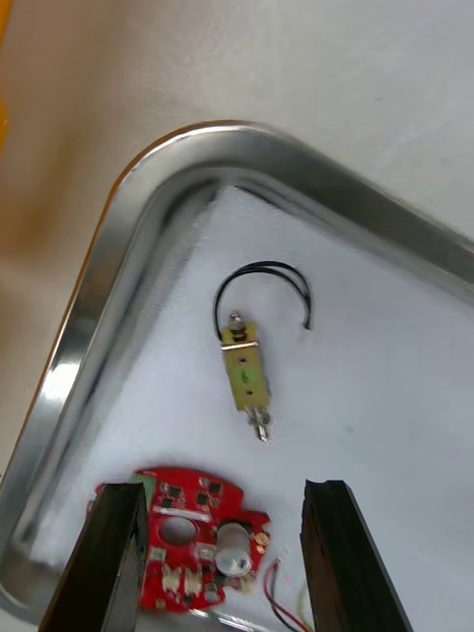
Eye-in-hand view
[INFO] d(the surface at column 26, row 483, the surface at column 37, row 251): 94 mm
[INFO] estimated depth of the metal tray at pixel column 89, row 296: 125 mm
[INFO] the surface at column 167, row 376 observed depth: 168 mm
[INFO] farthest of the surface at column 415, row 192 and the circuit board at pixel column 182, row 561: The circuit board at pixel column 182, row 561
